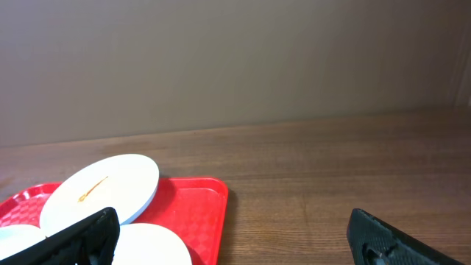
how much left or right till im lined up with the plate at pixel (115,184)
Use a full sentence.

The left-right offset of the plate at pixel (115,184) with respect to the end effector is 21.5 cm to the left.

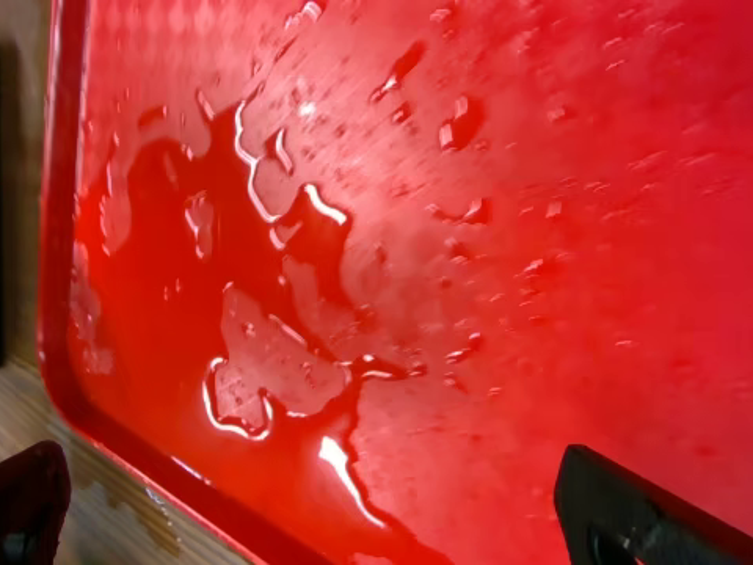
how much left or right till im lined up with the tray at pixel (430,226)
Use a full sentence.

The left-right offset of the tray at pixel (430,226) with respect to the end effector is 4.4 cm to the right.

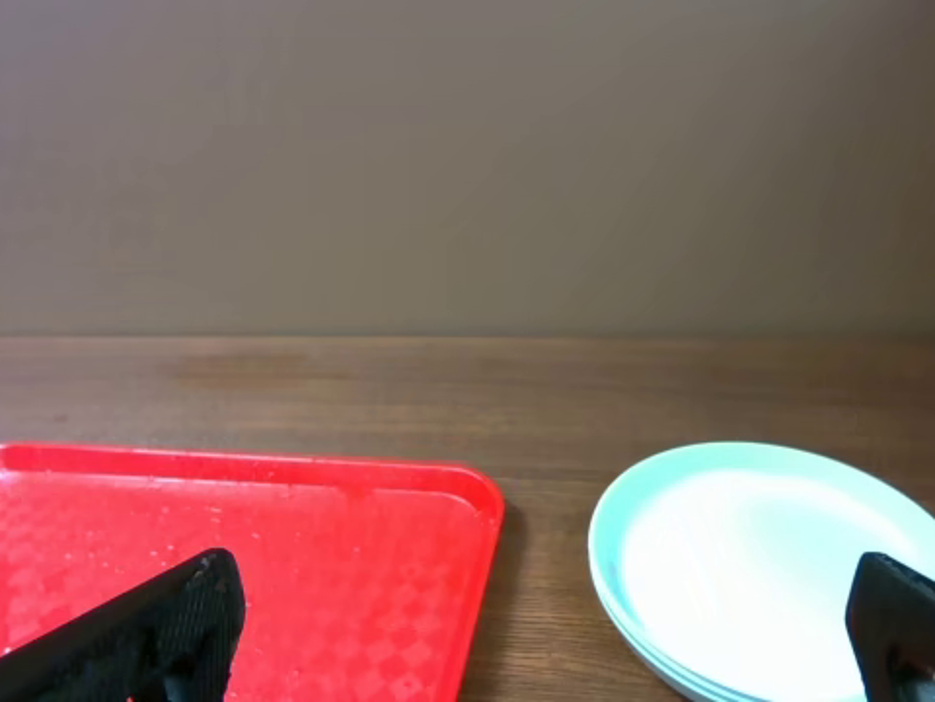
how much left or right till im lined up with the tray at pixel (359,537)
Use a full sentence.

The left-right offset of the tray with respect to the end effector is 11.2 cm to the left.

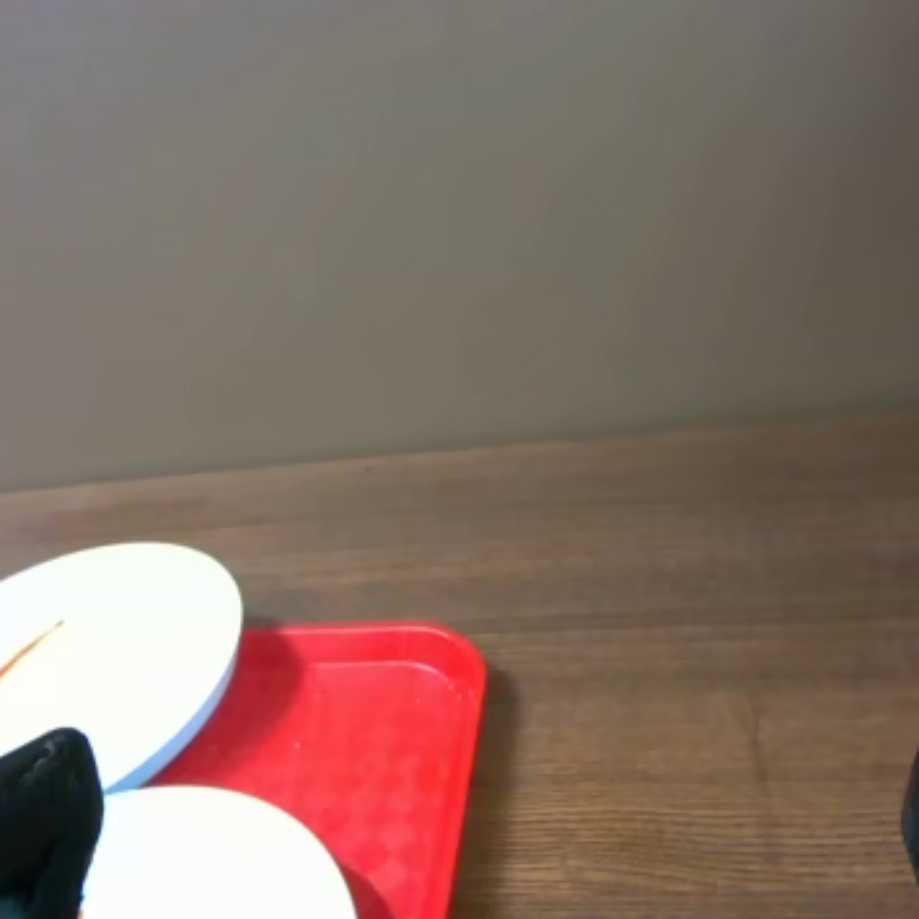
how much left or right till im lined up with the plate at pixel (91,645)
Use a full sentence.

The left-right offset of the plate at pixel (91,645) with respect to the end effector is 21.4 cm to the left.

